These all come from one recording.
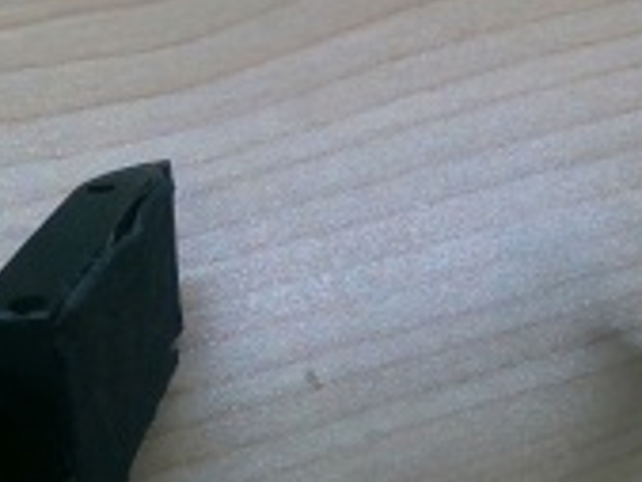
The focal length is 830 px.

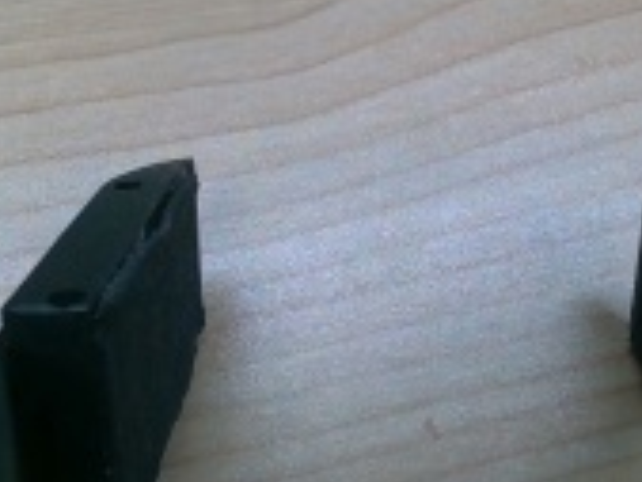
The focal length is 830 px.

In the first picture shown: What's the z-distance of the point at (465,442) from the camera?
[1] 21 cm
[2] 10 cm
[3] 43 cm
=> [2]
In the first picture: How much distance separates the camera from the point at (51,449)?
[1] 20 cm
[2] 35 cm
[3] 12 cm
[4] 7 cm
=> [4]
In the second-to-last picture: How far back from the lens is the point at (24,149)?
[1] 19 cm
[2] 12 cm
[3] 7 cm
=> [2]
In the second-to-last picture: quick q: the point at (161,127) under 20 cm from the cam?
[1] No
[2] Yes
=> [2]
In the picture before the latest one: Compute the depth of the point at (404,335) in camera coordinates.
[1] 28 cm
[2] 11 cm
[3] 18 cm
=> [2]
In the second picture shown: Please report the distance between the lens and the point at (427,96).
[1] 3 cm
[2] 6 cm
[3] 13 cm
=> [3]
